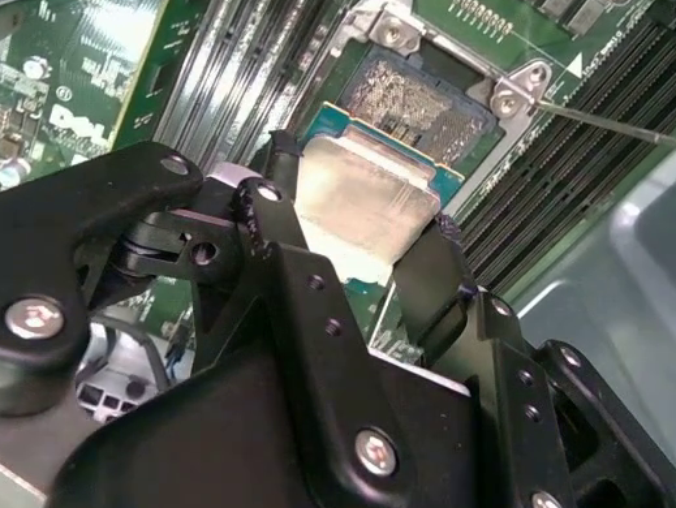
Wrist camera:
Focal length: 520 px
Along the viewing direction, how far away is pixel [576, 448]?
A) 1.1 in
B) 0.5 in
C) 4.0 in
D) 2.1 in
C

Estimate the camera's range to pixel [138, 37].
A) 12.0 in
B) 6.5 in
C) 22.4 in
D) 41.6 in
B

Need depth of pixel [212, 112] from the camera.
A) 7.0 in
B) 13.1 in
A

